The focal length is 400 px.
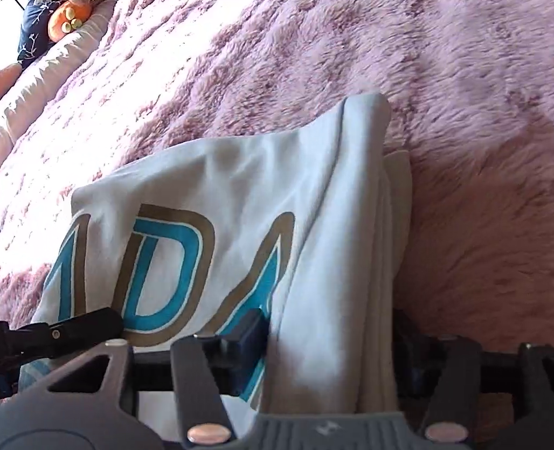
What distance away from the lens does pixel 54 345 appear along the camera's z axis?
7.38 inches

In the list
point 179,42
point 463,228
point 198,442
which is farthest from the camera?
point 179,42

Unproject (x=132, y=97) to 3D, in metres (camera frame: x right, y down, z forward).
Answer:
(-0.218, -0.186, 0.556)

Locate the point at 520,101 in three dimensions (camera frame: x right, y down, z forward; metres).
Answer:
(0.130, -0.068, 0.184)

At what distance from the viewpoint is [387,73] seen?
261 millimetres

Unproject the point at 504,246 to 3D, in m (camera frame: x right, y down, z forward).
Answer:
(0.093, 0.009, 0.148)

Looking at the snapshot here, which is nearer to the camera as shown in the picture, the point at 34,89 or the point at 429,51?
the point at 429,51

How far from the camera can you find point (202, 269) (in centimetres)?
20.2

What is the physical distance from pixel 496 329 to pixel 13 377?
22.9 centimetres

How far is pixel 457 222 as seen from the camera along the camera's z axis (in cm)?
16.7

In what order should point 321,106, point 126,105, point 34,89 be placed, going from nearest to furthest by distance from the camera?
1. point 321,106
2. point 126,105
3. point 34,89

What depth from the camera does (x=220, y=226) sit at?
196mm

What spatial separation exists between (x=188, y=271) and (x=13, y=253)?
1.340 ft

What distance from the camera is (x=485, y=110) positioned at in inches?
7.63

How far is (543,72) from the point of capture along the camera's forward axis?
0.185 metres

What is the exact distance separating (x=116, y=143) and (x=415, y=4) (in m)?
0.361

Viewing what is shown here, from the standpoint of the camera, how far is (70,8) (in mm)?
1278

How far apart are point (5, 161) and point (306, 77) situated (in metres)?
1.021

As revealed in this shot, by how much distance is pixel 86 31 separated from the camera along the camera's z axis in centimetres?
128.5

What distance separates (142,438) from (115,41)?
1415mm

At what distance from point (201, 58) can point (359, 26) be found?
0.776ft

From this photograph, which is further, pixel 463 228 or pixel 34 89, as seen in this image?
pixel 34 89

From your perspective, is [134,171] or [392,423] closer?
[392,423]
